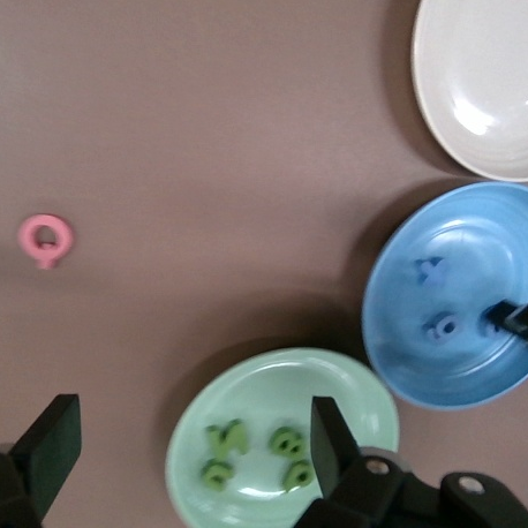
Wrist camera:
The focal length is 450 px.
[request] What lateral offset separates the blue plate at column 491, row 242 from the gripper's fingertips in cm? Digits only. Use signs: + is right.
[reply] +24.0
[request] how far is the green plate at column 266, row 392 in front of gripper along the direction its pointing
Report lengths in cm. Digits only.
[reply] 20.7
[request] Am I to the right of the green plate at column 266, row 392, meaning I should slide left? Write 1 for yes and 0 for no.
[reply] 0
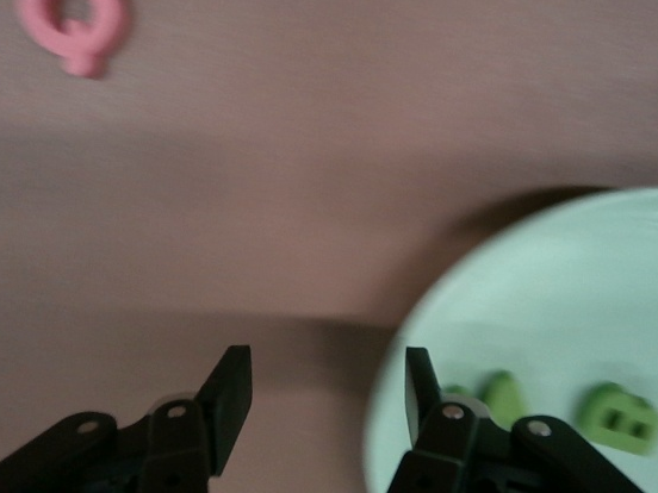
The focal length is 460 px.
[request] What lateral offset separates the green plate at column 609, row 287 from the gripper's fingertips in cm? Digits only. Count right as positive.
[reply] +11.2
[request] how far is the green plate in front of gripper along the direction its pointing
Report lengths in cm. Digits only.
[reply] 2.3
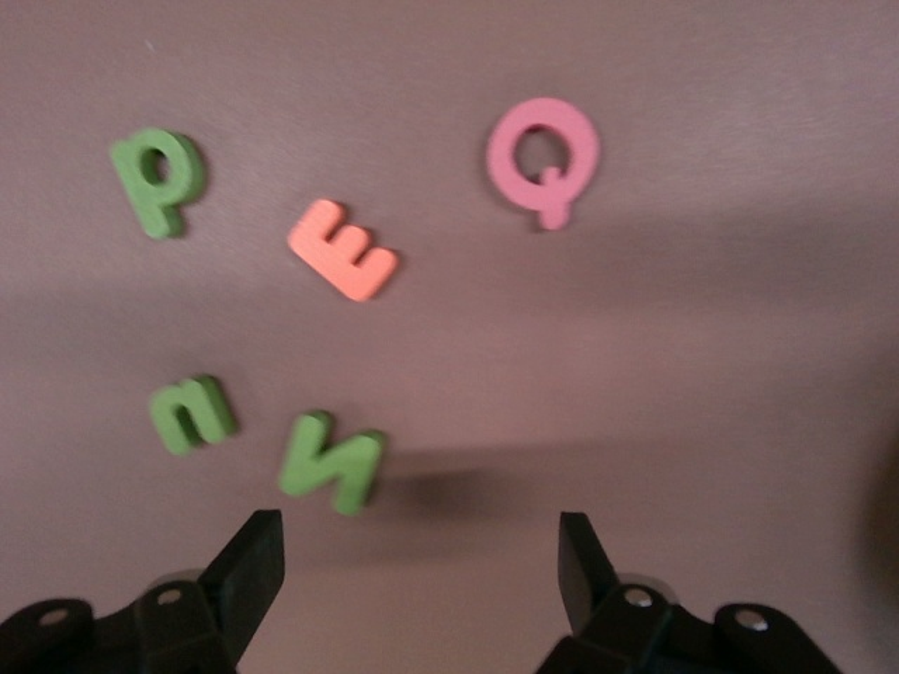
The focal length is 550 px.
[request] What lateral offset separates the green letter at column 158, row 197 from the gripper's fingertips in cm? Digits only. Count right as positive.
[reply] -8.6
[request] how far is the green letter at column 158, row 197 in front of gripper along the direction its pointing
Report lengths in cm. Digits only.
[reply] 2.1
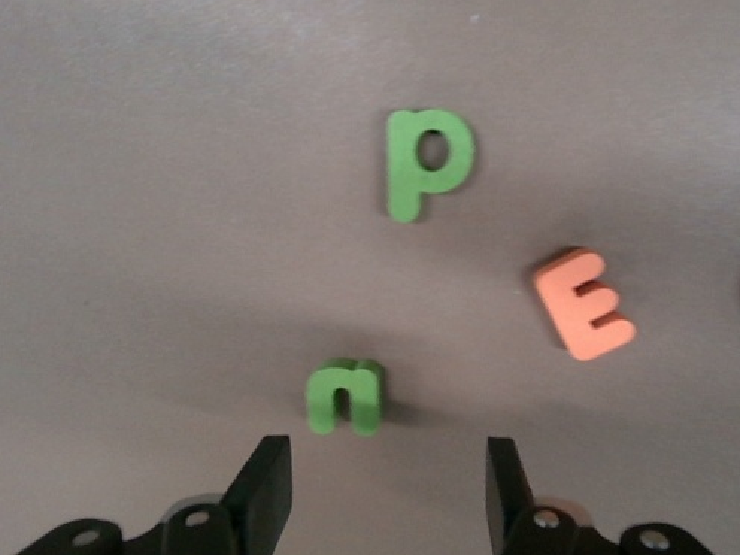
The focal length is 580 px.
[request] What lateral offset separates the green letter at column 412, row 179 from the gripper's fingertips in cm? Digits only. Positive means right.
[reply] +0.7
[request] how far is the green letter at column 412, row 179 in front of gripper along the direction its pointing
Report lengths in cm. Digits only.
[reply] 1.2
